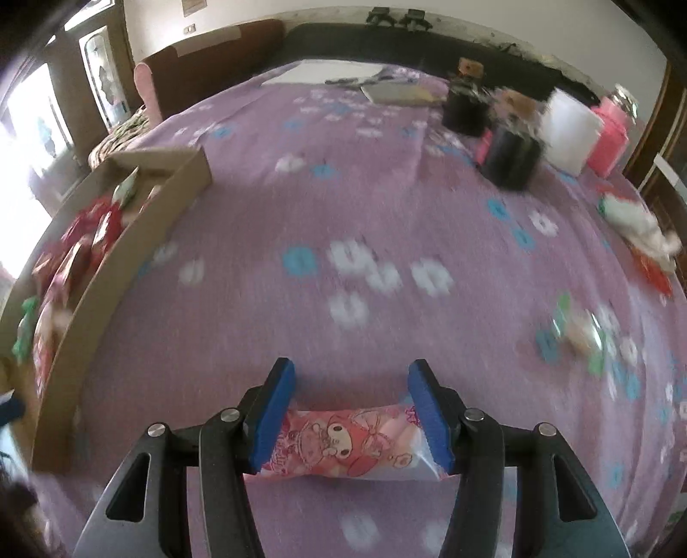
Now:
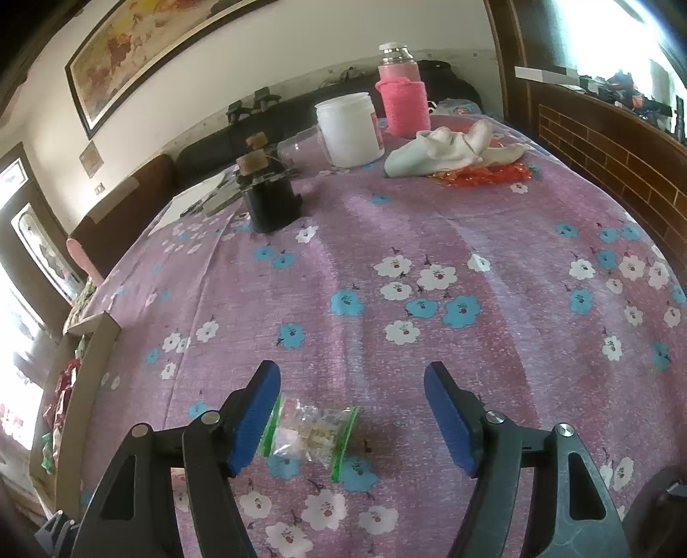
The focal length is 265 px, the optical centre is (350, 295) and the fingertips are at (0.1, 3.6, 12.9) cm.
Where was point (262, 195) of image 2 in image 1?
[517, 142]
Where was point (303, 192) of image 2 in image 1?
[538, 167]
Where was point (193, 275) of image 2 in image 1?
[384, 171]
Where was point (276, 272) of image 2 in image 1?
[521, 249]
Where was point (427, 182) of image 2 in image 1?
[626, 250]
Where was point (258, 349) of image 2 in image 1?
[515, 345]
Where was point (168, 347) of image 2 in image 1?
[344, 263]
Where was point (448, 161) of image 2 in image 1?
[643, 244]
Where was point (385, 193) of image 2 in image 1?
[606, 237]
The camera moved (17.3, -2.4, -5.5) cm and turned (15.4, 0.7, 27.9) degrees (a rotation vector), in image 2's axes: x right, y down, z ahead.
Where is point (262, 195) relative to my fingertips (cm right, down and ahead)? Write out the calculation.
In image 1: (517, 142)
Lens distortion: too large to triangulate
Estimated depth ≈ 25.5 cm
Right of the camera ≈ -9.3 cm
Down from the camera ≈ -10.5 cm
From the fingertips = (right, down, depth) - fingertips = (-9.3, -10.5, 25.5) - (0.1, 3.6, 12.9) = (-9.4, -14.1, 12.6) cm
Between the fingers? no
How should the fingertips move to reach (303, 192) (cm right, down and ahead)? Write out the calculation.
In image 1: (538, 167)
Lens distortion: too large to triangulate
Estimated depth ≈ 31.1 cm
Right of the camera ≈ -5.8 cm
Down from the camera ≈ -13.0 cm
From the fingertips = (right, down, depth) - fingertips = (-5.8, -13.0, 31.1) - (0.1, 3.6, 12.9) = (-5.9, -16.6, 18.2) cm
Between the fingers? no
